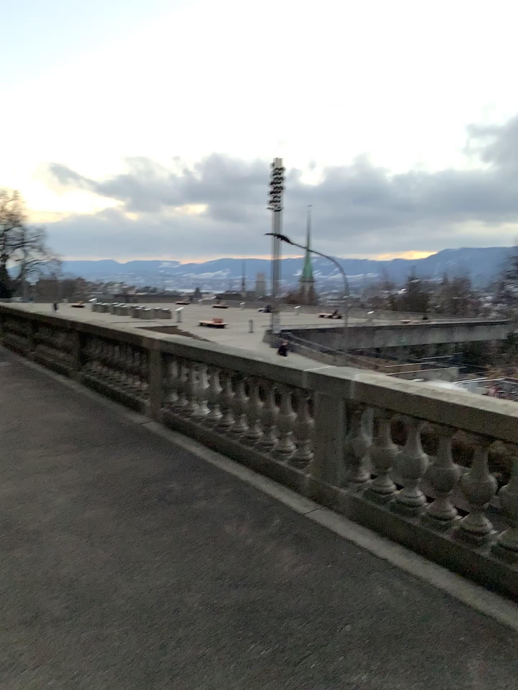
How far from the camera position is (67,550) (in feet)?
12.0

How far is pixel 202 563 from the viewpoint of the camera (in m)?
3.57

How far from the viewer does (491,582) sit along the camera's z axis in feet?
10.9

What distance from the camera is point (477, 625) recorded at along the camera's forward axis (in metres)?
3.03

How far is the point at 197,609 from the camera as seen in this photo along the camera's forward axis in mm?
3059

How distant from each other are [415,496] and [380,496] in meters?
0.38

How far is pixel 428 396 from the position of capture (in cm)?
364

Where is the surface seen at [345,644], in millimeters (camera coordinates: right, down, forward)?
(429, 1505, 2818)

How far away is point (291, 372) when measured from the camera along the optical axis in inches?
188

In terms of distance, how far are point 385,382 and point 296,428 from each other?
1.12m

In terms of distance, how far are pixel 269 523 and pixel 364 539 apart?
690 mm

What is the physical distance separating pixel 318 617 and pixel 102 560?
53.8 inches

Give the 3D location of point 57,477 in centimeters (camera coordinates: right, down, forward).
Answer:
(-171, 119, 489)

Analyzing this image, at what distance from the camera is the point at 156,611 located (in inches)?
119

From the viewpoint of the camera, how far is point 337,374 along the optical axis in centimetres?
430

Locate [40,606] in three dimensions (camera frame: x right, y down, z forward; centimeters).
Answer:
(-113, 140, 299)
